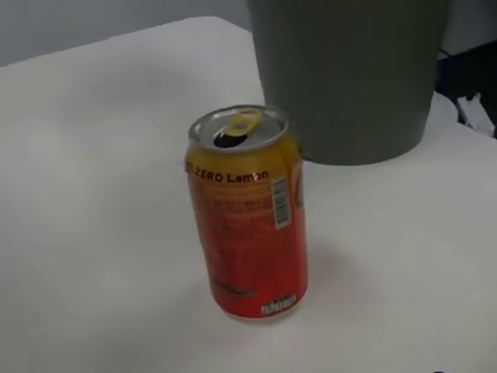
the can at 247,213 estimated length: 127 mm.
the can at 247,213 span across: 60 mm.
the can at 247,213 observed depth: 265 mm.
